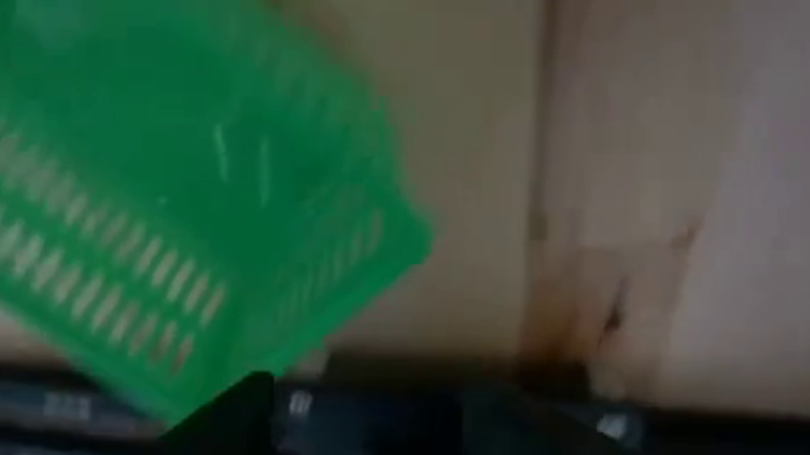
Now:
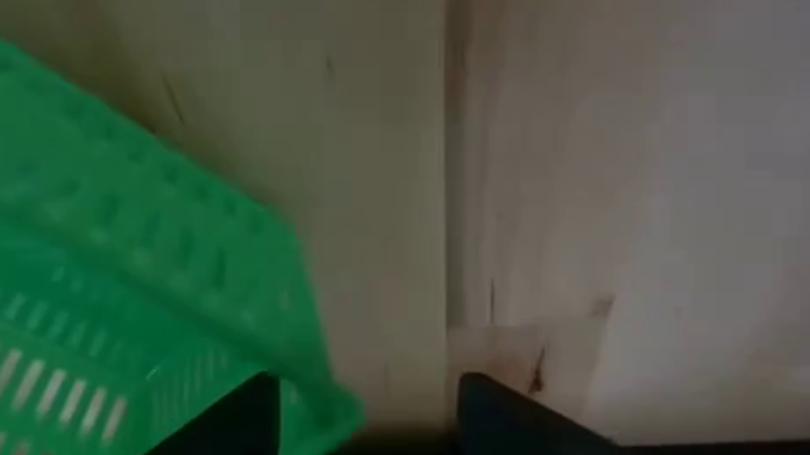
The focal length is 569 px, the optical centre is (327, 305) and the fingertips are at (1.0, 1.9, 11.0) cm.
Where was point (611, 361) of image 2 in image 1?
[692, 305]
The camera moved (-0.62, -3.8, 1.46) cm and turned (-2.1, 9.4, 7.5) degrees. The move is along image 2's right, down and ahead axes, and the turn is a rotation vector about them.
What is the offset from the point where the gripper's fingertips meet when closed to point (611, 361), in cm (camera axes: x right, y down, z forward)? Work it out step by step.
Match in image 1: (692, 305)
Lens distortion: small
With the camera's turn undone = (692, 305) rotated by (2.1, -9.4, -7.5) degrees = (569, 247)
Disparity in y = 247 - 361 = -114 px
Pixels from centre = 247 - 305 = -58 px
Depth = (focal length × move down - pixels from centre × move ahead) / disparity = (569 × (-3.8) - (-58) × 1.46) / (-114) = (-2162.2 - (-84.68)) / (-114) = -2077.52 / (-114) = 18.2 cm
Right of the camera = (x - centre x) × depth / focal length = (611 - 327) × 18.2 / 569 = 9.1 cm
Down from the camera = (y - centre y) × depth / focal length = (361 - 305) × 18.2 / 569 = 1.8 cm
Offset = (right, down, depth) - fingertips = (9.1, 1.8, 18.2) - (1.0, 1.9, 11.0) = (8.1, -0.1, 7.2) cm
Between the fingers? no
